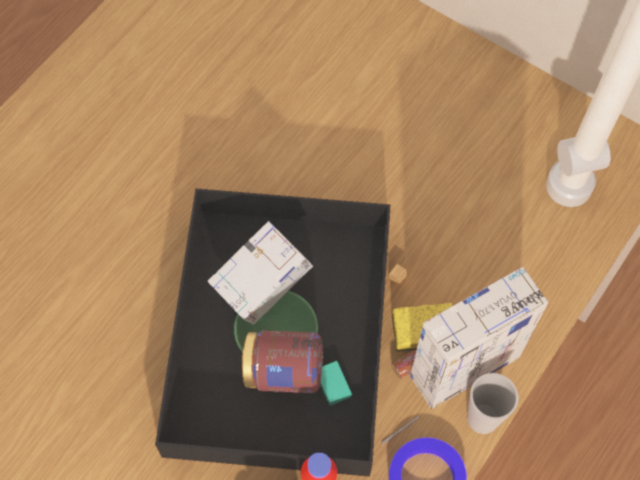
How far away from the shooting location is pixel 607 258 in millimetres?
1692

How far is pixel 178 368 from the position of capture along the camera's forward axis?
63.35 inches

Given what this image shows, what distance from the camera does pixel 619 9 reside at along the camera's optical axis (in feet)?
5.294

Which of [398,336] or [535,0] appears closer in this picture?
[398,336]

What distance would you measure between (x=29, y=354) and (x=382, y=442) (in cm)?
54.2

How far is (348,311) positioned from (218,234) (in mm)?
241

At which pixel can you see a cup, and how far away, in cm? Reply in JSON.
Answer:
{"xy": [491, 402], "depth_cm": 157.3}

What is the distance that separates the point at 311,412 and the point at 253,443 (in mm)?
95

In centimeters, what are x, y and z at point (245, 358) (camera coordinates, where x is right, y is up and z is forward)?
(-10.3, -16.4, 149.8)

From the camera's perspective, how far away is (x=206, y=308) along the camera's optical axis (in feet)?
5.413

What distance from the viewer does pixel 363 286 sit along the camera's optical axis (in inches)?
65.61

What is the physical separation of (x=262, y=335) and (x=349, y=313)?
0.185 metres

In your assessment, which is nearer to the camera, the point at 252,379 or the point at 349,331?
the point at 252,379

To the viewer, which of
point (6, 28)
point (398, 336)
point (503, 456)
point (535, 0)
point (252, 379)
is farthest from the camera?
point (6, 28)

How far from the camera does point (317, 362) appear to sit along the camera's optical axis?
149.8 centimetres

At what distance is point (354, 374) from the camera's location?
1606 mm

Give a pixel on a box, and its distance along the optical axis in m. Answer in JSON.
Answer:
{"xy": [476, 337], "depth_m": 1.396}

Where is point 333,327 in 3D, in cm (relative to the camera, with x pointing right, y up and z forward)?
(2.0, -13.2, 163.8)

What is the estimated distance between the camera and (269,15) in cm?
188.6
